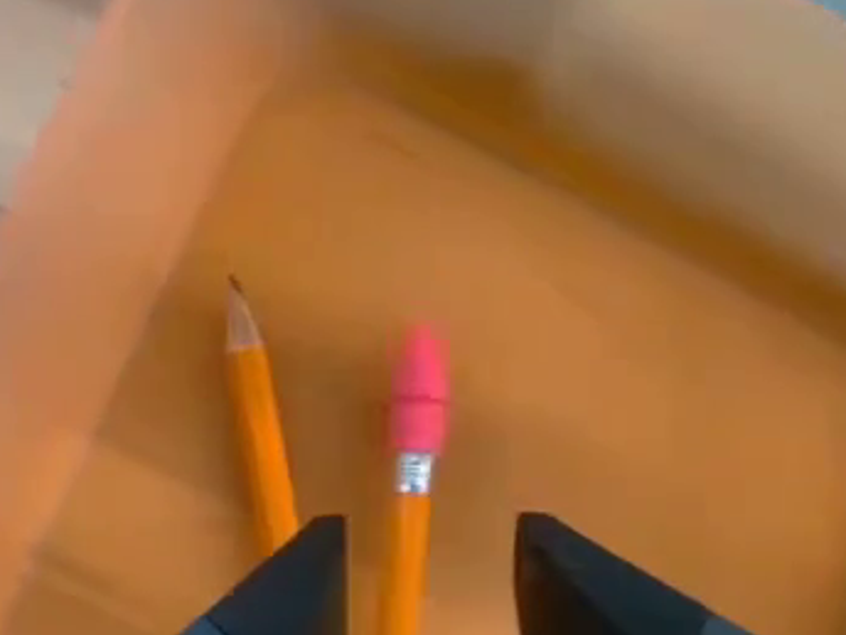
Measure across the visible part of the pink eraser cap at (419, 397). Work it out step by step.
Real size ≈ 2.5 cm
Edge pixels: (416, 452), (425, 329)
Apparent size = √((425 − 416)² + (452 − 329)²) = 123 px
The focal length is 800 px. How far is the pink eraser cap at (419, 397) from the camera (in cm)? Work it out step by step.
Depth = focal length × real size / apparent size = 800 × 2.5 / 123 = 16.3 cm
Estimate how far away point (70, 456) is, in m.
0.152
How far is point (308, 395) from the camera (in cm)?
15.9
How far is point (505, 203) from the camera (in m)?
0.166
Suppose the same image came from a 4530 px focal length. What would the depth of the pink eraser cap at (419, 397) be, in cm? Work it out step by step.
Depth = focal length × real size / apparent size = 4530 × 2.5 / 123 = 92.1 cm
